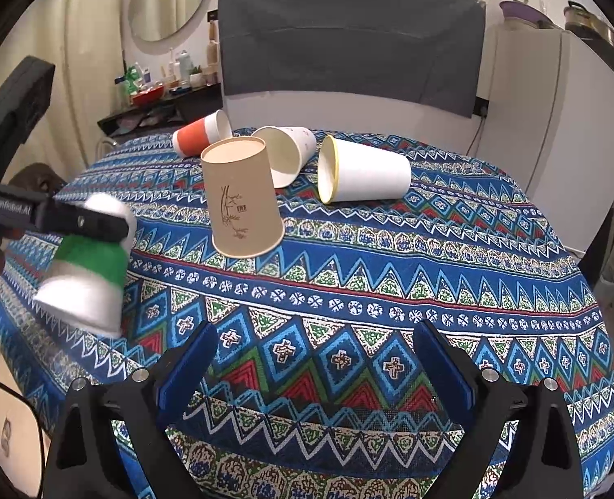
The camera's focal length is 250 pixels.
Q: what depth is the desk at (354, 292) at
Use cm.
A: 19 cm.
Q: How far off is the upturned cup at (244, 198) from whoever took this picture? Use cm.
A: 18 cm.
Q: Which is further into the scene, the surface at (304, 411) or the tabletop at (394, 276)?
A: The tabletop at (394, 276).
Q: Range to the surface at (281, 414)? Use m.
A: 0.12 m.
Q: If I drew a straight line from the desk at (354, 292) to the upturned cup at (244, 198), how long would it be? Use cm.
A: 11 cm.
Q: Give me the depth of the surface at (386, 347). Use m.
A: 0.15 m.
